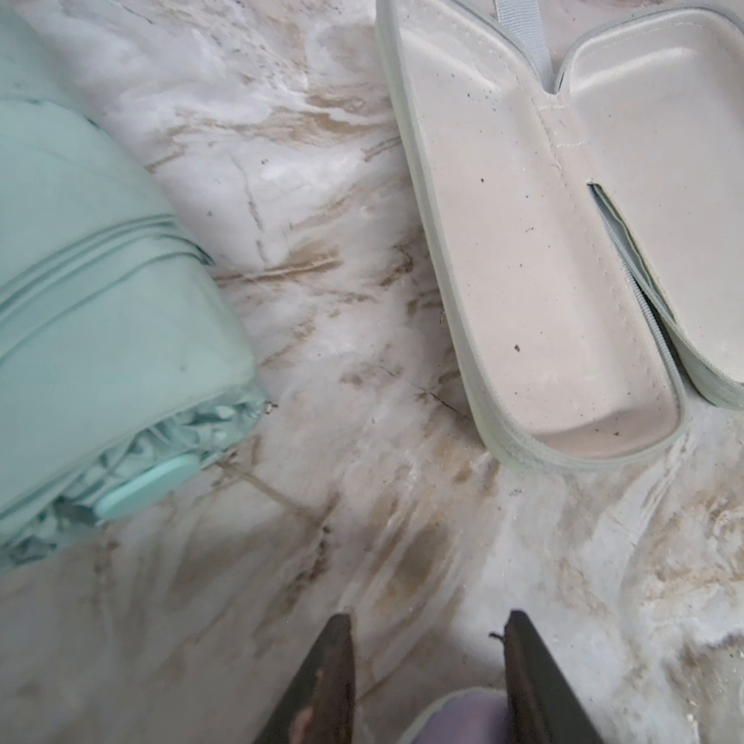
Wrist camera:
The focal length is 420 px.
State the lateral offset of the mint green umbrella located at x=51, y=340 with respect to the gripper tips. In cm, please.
Centering the tool tip on the mint green umbrella located at x=51, y=340 calls for a sideways translation of 7.4 cm left.
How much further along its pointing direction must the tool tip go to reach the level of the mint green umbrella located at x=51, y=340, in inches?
The fingertips would draw even with the mint green umbrella located at x=51, y=340 after a forward move of 0.6 in.
